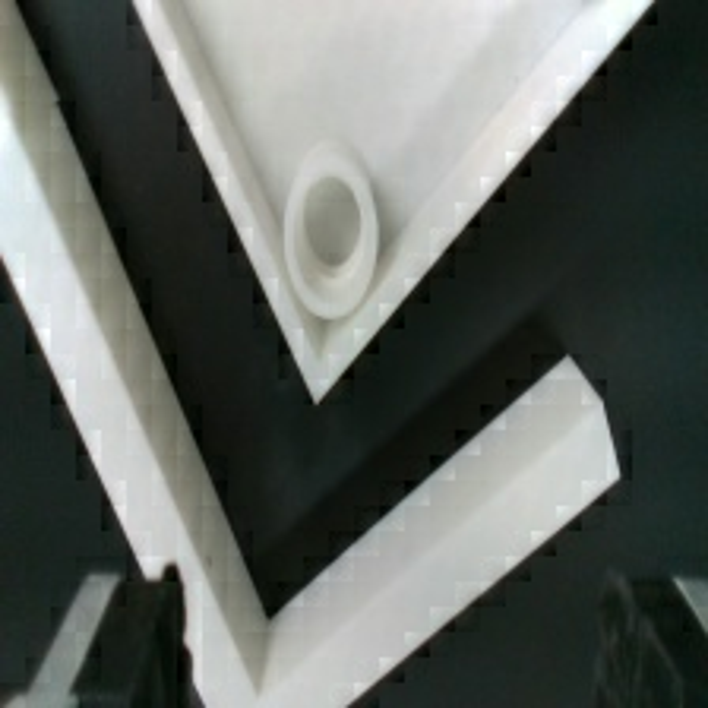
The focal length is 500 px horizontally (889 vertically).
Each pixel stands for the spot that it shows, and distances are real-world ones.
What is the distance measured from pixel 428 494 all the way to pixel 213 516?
0.09 m

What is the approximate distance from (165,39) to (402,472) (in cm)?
13.2

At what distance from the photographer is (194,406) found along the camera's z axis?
21.0 centimetres

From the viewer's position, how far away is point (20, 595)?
22.5 centimetres

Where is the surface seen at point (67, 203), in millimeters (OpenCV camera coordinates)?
(-103, -29, 178)

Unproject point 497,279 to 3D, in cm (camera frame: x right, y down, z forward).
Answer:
(5.7, -1.6, 20.4)

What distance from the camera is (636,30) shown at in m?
0.19

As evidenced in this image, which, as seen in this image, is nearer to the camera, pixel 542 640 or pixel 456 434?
pixel 456 434

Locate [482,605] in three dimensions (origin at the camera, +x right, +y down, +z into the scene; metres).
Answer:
(0.058, 0.068, 0.234)

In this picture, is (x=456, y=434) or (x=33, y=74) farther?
(x=456, y=434)

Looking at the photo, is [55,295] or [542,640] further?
[542,640]

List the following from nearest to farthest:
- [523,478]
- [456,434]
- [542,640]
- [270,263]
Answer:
1. [270,263]
2. [523,478]
3. [456,434]
4. [542,640]

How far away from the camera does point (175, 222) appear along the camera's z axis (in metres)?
0.20

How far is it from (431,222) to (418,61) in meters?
0.04

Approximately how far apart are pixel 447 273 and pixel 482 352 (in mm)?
25

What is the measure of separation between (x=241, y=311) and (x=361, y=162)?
59 millimetres

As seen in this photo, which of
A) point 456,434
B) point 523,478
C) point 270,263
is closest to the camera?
point 270,263

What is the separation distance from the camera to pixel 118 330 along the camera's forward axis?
186 millimetres

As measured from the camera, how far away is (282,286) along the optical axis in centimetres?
17.1

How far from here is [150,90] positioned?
18.6 centimetres

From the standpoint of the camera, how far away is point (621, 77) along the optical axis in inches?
7.55

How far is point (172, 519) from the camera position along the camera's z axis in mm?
191

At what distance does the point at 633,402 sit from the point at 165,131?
0.20 m
